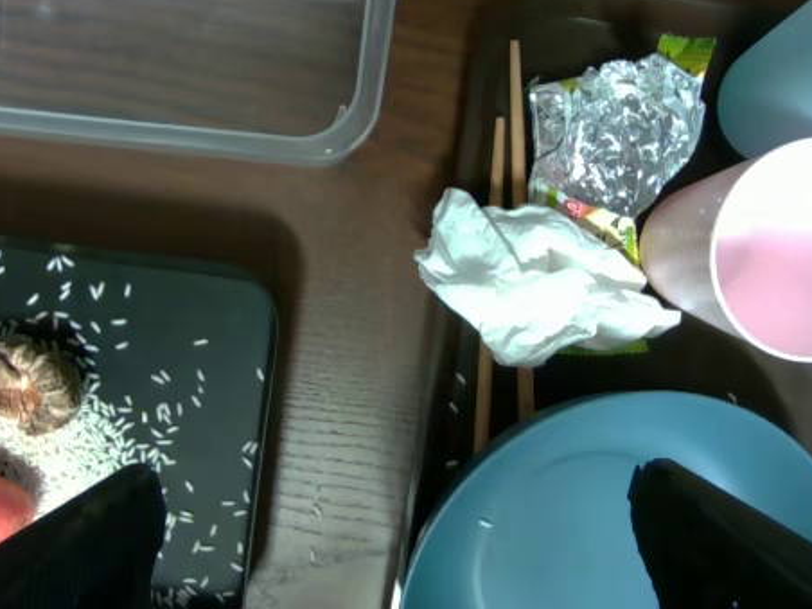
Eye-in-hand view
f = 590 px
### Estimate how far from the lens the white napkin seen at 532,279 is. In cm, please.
24.5 centimeters.

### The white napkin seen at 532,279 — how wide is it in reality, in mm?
62 millimeters.

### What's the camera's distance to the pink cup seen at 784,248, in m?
0.244 meters.

